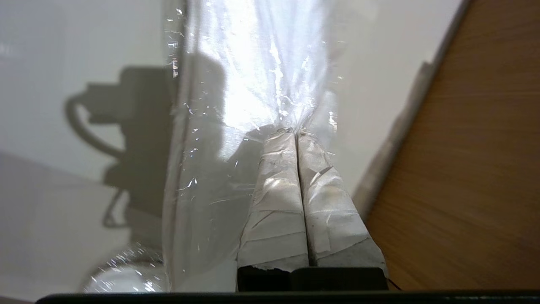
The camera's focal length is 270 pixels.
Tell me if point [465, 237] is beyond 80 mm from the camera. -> Yes
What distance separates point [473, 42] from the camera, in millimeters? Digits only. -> 202
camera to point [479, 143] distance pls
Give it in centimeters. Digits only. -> 16.7
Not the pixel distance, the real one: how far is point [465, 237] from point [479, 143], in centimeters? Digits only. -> 5.9
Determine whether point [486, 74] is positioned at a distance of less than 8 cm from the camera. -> No
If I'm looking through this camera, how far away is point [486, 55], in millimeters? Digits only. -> 189
